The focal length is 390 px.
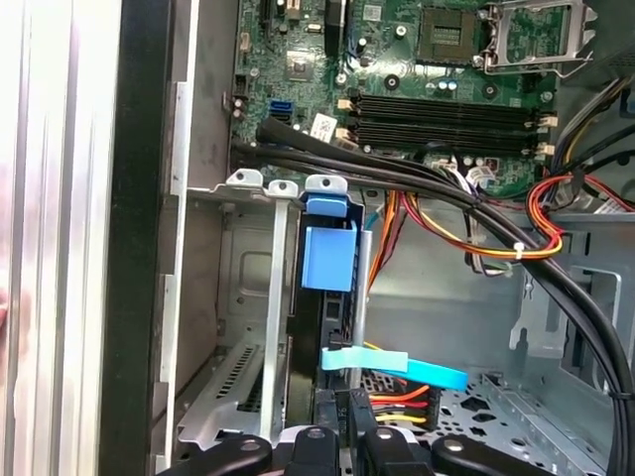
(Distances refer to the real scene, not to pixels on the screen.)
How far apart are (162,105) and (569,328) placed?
1.072ft

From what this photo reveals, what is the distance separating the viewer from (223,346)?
12.66 inches

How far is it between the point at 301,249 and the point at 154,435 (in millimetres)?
98

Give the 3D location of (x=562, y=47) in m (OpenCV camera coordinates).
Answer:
(0.177, -0.141, 0.281)

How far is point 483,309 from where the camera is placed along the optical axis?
0.33 m

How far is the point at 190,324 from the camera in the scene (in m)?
0.24

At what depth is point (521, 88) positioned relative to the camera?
0.975ft

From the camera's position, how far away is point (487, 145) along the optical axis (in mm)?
294

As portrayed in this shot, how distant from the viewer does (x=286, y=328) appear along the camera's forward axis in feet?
0.56

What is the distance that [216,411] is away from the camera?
201 mm

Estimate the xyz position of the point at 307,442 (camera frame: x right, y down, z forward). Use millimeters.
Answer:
(-3, 55, 107)

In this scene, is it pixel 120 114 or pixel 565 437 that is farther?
pixel 565 437

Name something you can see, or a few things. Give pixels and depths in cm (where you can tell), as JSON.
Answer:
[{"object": "blue data cable", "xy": [397, 366]}, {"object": "disk", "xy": [326, 260], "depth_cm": 16.6}, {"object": "drive cage", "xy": [249, 298], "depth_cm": 32.4}, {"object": "motherboard", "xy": [427, 69], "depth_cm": 29.8}]

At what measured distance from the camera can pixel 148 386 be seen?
154 mm

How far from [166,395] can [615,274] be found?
24.5 cm

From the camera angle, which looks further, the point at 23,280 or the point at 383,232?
the point at 23,280

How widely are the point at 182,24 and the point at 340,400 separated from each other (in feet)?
0.53

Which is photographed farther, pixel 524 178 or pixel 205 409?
pixel 524 178
